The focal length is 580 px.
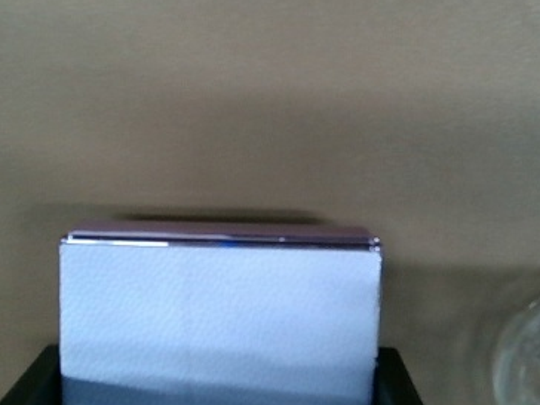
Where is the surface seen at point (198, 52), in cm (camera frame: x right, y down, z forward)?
(-1.9, -3.9, 14.8)

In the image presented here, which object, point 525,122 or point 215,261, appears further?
point 525,122

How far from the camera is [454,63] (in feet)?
0.494

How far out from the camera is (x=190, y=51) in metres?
0.147

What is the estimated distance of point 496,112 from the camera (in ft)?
0.508

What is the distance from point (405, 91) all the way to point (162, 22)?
0.067 metres

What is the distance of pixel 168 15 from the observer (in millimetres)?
145

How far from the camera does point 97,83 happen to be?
14.9 centimetres

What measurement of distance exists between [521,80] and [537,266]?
0.054m

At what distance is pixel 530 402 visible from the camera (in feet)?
0.594

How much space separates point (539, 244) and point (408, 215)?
0.129 feet

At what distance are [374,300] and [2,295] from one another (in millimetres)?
105

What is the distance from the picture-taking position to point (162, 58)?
14.8cm

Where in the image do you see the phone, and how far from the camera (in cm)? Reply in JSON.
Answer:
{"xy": [220, 373], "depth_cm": 13.8}

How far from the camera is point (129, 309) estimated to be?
0.136 metres

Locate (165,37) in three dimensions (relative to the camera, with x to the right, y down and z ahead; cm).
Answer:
(-2.7, -4.3, 14.6)
